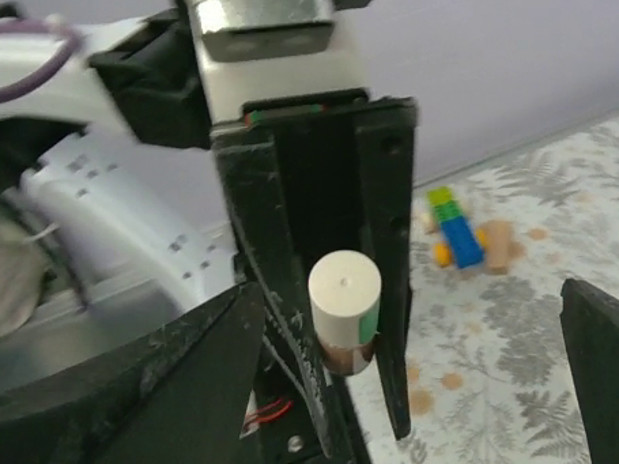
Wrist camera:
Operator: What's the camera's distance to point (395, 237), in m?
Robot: 0.23 m
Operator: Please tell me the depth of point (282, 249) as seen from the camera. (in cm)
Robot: 22 cm
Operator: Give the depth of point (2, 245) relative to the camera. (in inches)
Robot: 34 in
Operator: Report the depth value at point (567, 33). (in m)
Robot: 0.79 m
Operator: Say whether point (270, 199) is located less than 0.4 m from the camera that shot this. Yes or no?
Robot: yes
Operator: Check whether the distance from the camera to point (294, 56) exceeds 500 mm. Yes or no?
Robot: no
